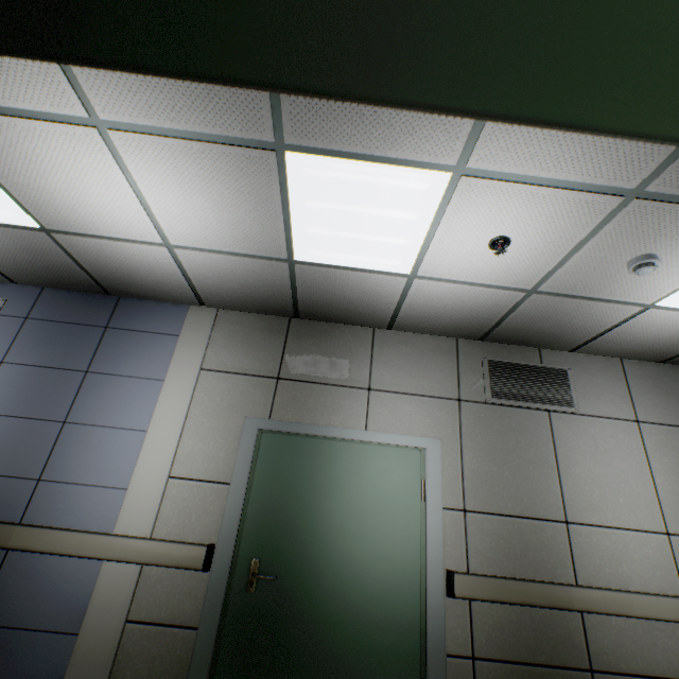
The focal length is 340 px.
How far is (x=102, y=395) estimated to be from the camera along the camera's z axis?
3.21 m

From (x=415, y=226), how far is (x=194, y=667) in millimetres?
3480

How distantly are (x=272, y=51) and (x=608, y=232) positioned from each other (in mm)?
2541

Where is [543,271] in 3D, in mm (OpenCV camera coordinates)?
(1546, -518, 2570)

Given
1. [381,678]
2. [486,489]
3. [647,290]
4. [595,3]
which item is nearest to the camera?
[595,3]

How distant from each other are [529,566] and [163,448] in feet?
10.8

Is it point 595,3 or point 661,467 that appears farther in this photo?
point 661,467

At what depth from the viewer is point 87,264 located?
314cm

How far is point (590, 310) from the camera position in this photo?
297cm

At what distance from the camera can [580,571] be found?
286 centimetres

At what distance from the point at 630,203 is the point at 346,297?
207 centimetres

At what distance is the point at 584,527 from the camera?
301 centimetres

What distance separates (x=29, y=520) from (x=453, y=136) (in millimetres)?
4107

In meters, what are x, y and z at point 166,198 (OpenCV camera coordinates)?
(-1.18, -0.96, 2.31)

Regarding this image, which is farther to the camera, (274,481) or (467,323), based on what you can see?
(467,323)

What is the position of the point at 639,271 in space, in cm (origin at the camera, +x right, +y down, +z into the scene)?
(207, -47, 235)

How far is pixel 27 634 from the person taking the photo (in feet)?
8.06

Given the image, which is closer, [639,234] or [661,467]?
[639,234]

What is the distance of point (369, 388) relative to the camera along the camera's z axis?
11.2 feet

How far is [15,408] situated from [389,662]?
150 inches

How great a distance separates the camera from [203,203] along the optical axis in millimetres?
2307

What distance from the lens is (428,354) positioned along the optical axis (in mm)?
3613

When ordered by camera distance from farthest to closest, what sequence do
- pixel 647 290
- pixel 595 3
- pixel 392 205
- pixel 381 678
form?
pixel 647 290
pixel 381 678
pixel 392 205
pixel 595 3
